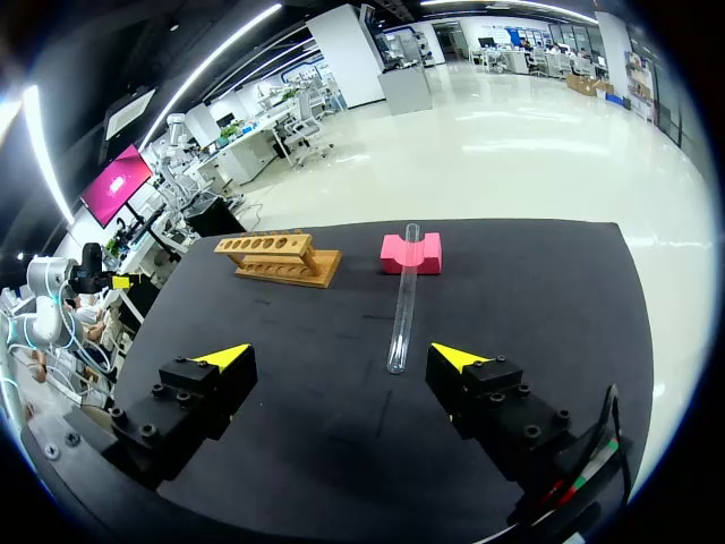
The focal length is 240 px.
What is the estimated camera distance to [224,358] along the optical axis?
0.085 meters

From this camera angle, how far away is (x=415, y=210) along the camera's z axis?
162.6 cm

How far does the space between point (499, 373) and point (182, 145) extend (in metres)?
3.229

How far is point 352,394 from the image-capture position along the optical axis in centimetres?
24.7

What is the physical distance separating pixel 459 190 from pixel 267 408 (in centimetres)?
178.3

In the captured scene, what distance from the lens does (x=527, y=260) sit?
0.262 meters

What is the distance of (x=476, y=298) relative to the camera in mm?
265

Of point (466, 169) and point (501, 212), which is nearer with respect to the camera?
point (501, 212)

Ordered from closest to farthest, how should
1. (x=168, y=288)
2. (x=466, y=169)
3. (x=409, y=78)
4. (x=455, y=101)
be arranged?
(x=168, y=288)
(x=466, y=169)
(x=409, y=78)
(x=455, y=101)

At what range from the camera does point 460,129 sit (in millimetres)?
2206

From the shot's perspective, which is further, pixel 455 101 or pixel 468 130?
pixel 455 101

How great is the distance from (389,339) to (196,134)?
22.975 feet

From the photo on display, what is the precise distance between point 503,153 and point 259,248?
2280 millimetres

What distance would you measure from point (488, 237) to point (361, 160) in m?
2.411

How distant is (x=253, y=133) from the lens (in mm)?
2901

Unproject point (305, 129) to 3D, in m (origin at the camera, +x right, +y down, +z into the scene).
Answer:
(-0.571, -1.809, 2.843)

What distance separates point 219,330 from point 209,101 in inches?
286.07

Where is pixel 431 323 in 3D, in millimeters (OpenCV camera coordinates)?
(100, 72, 270)

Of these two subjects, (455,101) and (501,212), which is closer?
(501,212)

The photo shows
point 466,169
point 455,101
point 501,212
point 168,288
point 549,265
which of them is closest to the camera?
point 549,265

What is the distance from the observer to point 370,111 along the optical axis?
3.803 metres

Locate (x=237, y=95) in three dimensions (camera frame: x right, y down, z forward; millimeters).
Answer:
(-3058, -4661, 4912)

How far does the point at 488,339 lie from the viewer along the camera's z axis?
227 mm
